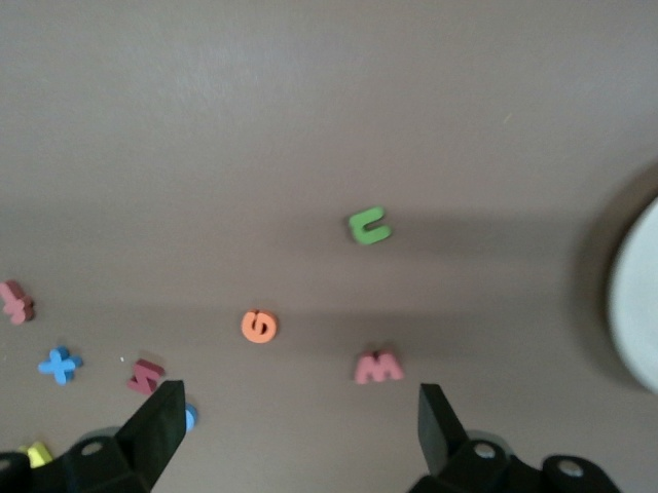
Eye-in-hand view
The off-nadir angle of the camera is 13 deg.
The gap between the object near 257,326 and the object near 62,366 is 0.136 m.
